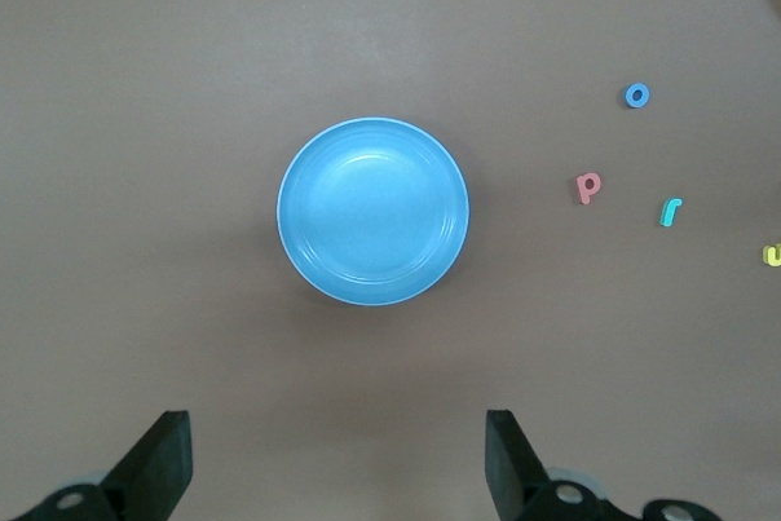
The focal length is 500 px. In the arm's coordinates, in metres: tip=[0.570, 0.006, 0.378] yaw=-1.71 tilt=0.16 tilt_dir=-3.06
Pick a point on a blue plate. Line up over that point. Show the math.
Blue plate: pixel (374, 194)
Going straight down, the gripper lands at: (347, 203)
Gap right in the picture: about 0.028 m
Gap up in the picture: about 0.008 m
Picture right, in the arm's axes = (cos(yaw), sin(yaw)) = (cos(-1.71), sin(-1.71)) = (-0.139, -0.990)
Picture up, in the arm's axes = (-sin(yaw), cos(yaw)) = (0.990, -0.139)
Move = gap right * picture right + gap up * picture up = 0.028 * (-0.139, -0.990) + 0.008 * (0.990, -0.139) = (0.004, -0.029) m
New position = tip + move = (0.570, 0.006) + (0.004, -0.029) = (0.574, -0.023) m
Distance to move = sqrt(0.004^2 + (-0.029)^2) = 0.029 m
Lined up to begin with (within 0.02 m)? 0.029 >= 0.02, so no
